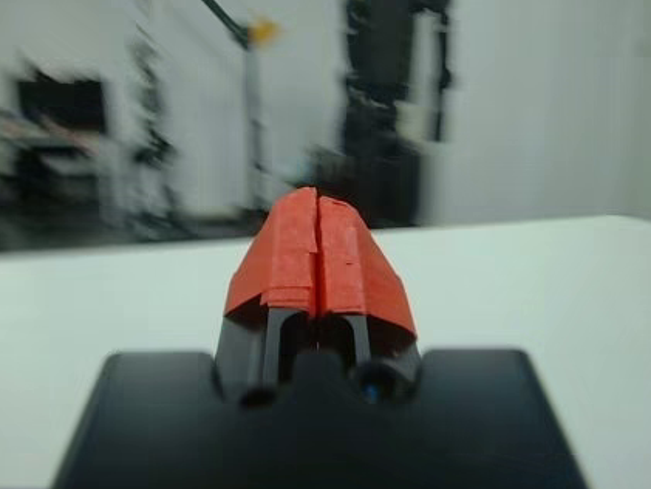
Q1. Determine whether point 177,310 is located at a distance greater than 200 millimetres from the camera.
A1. yes

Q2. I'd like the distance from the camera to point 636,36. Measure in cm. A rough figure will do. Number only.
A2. 324

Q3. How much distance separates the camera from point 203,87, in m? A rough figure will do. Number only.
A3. 3.34

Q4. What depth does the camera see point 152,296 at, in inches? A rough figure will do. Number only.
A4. 19

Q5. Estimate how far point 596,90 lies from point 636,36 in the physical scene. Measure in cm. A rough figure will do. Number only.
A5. 42

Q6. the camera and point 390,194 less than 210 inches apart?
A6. yes

